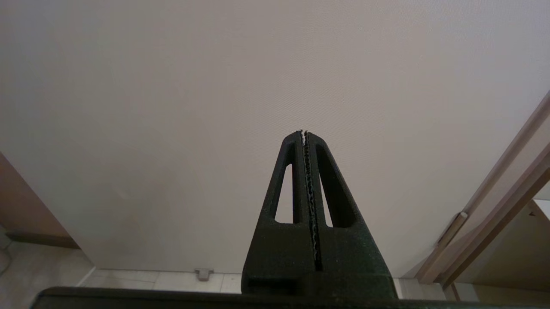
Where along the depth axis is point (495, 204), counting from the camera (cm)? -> 43.1 centimetres.
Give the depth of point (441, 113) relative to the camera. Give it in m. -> 0.353 metres.
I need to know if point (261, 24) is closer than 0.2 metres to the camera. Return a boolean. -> False
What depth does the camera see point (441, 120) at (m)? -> 0.359 metres.
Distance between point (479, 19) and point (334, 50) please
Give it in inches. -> 6.6 inches.
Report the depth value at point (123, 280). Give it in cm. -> 80.5 centimetres.
